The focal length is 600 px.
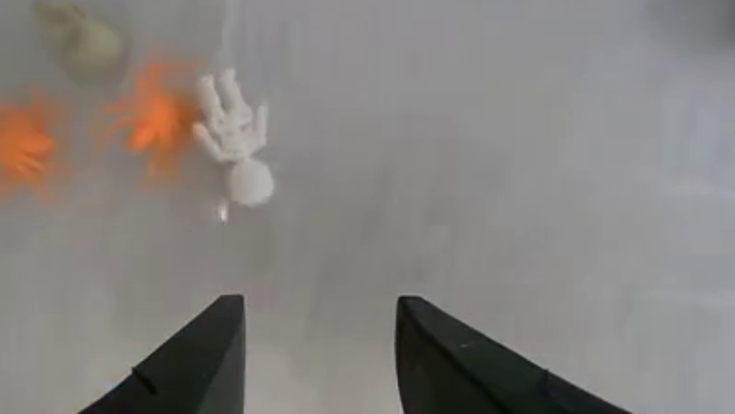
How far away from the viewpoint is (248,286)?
0.540ft

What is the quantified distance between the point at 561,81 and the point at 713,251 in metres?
0.064

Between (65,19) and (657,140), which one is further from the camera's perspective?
(657,140)

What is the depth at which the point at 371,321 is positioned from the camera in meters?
0.169

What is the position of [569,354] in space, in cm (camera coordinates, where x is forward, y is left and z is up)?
(17.6, -5.6, -4.2)

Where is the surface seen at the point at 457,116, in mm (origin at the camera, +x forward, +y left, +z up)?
(170, -24, 25)

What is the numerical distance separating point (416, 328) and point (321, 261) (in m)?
0.074

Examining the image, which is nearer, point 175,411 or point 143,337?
point 175,411

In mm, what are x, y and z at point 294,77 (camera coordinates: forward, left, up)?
(164, 20, 35)

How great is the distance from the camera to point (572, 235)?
0.573 feet

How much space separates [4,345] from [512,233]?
0.485 feet

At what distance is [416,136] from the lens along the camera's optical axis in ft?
0.553

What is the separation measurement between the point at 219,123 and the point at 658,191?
122mm

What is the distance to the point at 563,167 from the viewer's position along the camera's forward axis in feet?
0.570

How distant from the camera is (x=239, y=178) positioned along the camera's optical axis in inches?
6.42

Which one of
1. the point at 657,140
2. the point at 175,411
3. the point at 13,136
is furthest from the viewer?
the point at 657,140

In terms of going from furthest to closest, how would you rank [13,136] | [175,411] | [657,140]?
[657,140], [13,136], [175,411]

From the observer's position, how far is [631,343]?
0.178 m

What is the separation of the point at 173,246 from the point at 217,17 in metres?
0.064

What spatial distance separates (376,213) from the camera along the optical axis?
168mm

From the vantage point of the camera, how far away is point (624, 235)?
176 millimetres

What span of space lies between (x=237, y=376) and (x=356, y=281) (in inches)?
3.26
